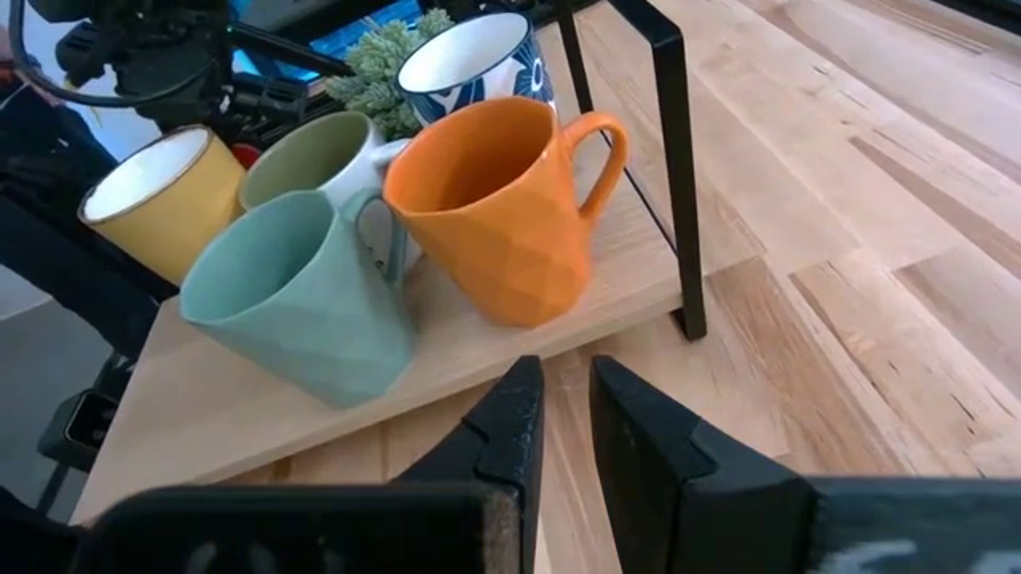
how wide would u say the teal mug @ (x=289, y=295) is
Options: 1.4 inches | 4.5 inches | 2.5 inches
4.5 inches

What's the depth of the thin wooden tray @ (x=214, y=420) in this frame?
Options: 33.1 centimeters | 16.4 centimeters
33.1 centimeters

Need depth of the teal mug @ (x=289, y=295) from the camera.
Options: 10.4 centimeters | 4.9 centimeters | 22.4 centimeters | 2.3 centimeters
22.4 centimeters

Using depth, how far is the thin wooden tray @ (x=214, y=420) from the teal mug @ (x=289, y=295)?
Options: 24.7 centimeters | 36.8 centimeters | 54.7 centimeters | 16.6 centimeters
16.6 centimeters

